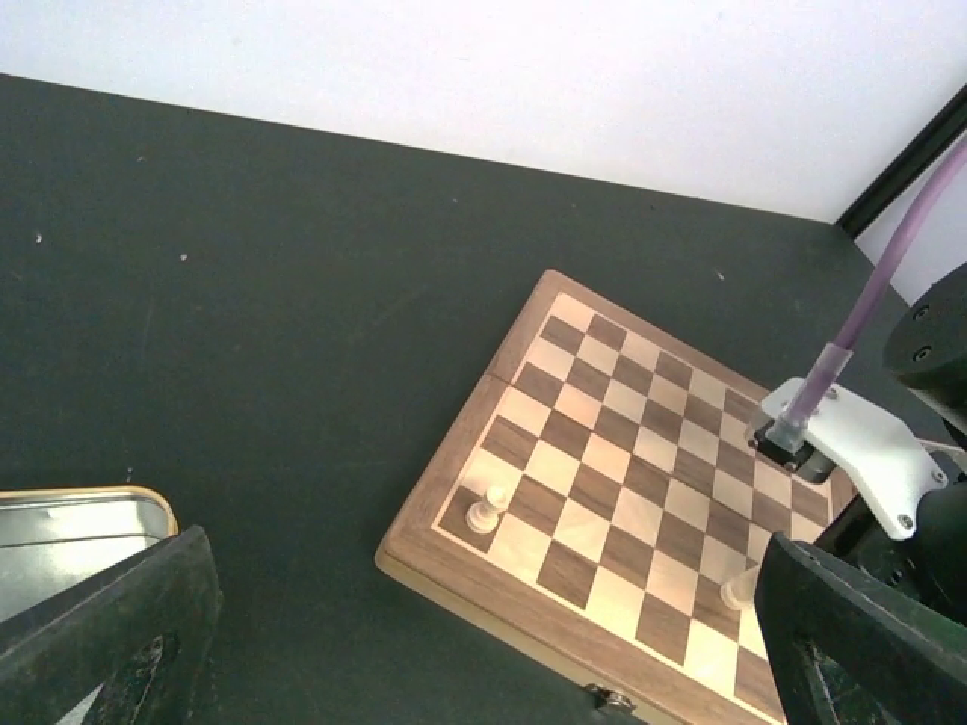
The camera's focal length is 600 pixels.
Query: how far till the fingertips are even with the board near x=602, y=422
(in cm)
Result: Approximately 27.6 cm.
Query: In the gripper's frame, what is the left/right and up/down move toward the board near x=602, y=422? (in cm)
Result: 7.3 cm right; 13.6 cm down.
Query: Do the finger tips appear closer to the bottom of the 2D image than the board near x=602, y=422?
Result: Yes.
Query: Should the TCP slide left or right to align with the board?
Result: Right.
